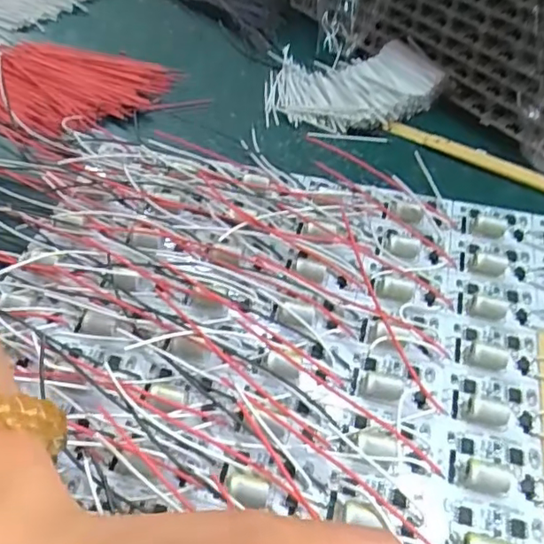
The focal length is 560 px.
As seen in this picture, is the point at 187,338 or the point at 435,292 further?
the point at 435,292

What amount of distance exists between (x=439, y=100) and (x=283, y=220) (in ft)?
0.422

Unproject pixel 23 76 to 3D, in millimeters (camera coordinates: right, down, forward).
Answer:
(-139, -109, 316)

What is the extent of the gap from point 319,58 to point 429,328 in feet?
0.600

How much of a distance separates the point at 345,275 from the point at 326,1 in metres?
0.179

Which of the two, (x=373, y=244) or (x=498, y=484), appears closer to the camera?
(x=498, y=484)

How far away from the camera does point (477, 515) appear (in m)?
0.171

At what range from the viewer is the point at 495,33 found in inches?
11.71

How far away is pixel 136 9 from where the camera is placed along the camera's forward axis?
0.388 m

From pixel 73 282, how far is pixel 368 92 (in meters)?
0.180

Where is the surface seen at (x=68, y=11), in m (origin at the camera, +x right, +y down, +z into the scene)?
(-0.137, -0.176, 0.381)

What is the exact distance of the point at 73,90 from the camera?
0.303m

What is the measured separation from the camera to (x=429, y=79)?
30.6 cm

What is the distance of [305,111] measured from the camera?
30.1 cm

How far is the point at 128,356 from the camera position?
20.7cm

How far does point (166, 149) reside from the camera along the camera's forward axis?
0.878 ft

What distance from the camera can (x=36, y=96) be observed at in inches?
12.17

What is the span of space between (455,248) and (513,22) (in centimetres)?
13.3

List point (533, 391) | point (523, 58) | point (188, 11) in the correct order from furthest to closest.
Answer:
1. point (188, 11)
2. point (523, 58)
3. point (533, 391)

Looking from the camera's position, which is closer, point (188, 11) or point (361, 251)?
point (361, 251)

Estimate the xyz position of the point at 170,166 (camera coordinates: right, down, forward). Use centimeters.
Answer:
(-4.7, -4.9, 26.0)

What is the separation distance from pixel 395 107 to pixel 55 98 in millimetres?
182

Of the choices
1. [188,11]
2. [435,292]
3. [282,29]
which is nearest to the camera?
[435,292]
